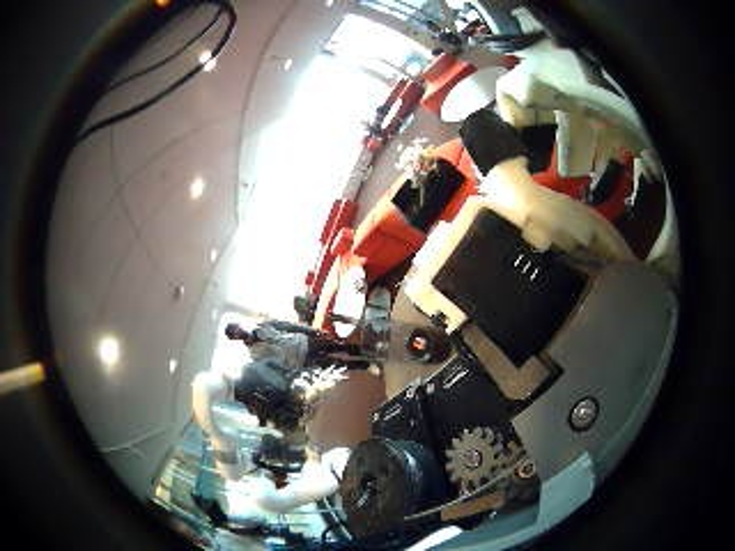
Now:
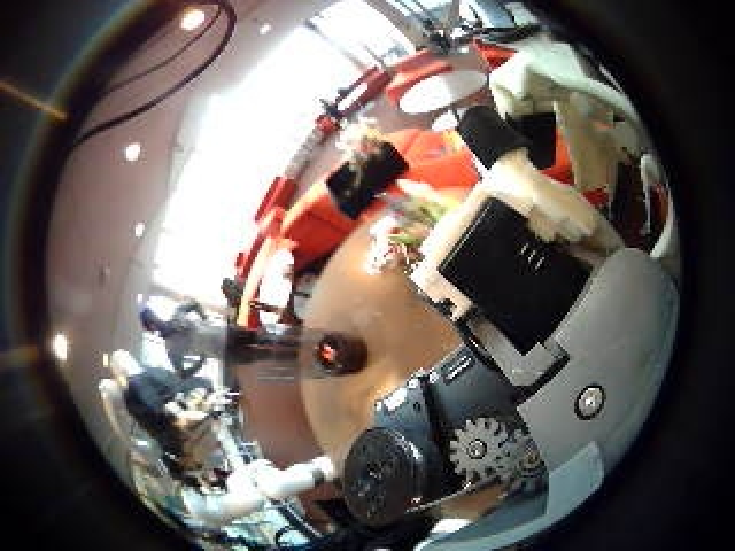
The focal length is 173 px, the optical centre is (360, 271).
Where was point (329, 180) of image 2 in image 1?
[394, 198]
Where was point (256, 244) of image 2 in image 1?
[325, 263]
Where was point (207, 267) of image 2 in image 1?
[277, 285]
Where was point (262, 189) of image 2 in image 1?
[323, 213]
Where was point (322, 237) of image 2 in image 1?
[392, 252]
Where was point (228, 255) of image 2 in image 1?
[296, 275]
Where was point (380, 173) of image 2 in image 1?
[440, 187]
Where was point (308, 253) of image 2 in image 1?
[379, 268]
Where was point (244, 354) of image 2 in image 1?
[322, 361]
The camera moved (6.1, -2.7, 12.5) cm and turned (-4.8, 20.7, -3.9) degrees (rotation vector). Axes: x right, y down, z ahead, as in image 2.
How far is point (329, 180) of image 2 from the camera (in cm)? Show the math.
Same point in image 1: (394, 198)
Lens distortion: too large to triangulate
Depth: about 95.1 cm
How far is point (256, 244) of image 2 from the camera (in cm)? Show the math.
Same point in image 1: (325, 263)
Lens distortion: too large to triangulate
Depth: about 339.4 cm
